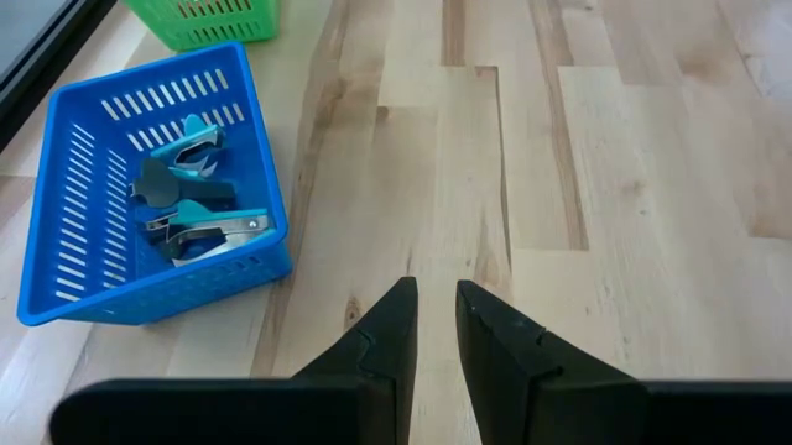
Could you work out how far sideways the hand has to go to line up with the blue basket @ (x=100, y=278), in cm? Roughly is fine. Answer in a sentence.
The sideways correction needed to align the end effector with the blue basket is 17 cm to the left.
How much more must the gripper move forward for its fingers to be level with the blue basket, in cm? Roughly is fine. Answer in a sentence.
The fingertips would draw level with the blue basket after a forward move of 9 cm.
